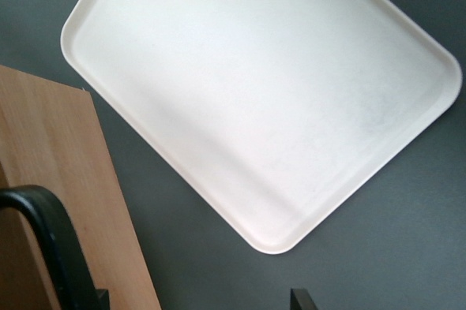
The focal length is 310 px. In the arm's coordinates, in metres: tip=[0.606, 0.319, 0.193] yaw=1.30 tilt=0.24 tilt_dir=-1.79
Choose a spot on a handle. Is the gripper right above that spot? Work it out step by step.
Handle: pixel (51, 244)
Spot straight below the gripper: (252, 210)
Error right in the picture ≈ -0.034 m
Error up in the picture ≈ 0.041 m, after correcting for the viewing angle (in raw pixels, the point is below the landing spot)
Picture right, in the arm's axes = (cos(yaw), sin(yaw)) = (cos(1.30), sin(1.30)) = (0.267, 0.964)
Picture up, in the arm's axes = (-sin(yaw), cos(yaw)) = (-0.964, 0.267)
Move = error right × picture right + error up × picture up = -0.034 × (0.267, 0.964) + 0.041 × (-0.964, 0.267) = (-0.049, -0.022) m
Target = tip + move = (0.606, 0.319) + (-0.049, -0.022) = (0.557, 0.297) m
Distance to move = √((-0.049)² + (-0.022)²) = 0.054 m
Lined up (within 0.02 m)? 0.054 ≥ 0.02, so no
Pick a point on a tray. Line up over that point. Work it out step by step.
Tray: pixel (277, 102)
Spot straight below the gripper: (252, 210)
Error right in the picture ≈ 0.027 m
Error up in the picture ≈ 0.120 m
Picture right, in the arm's axes = (cos(yaw), sin(yaw)) = (cos(1.30), sin(1.30)) = (0.267, 0.964)
Picture up, in the arm's axes = (-sin(yaw), cos(yaw)) = (-0.964, 0.267)
Move = error right × picture right + error up × picture up = 0.027 × (0.267, 0.964) + 0.120 × (-0.964, 0.267) = (-0.108, 0.058) m
Target = tip + move = (0.606, 0.319) + (-0.108, 0.058) = (0.498, 0.377) m
Distance to move = √((-0.108)² + 0.058²) = 0.123 m
Lined up to begin with (within 0.02 m)? 0.123 ≥ 0.02, so no
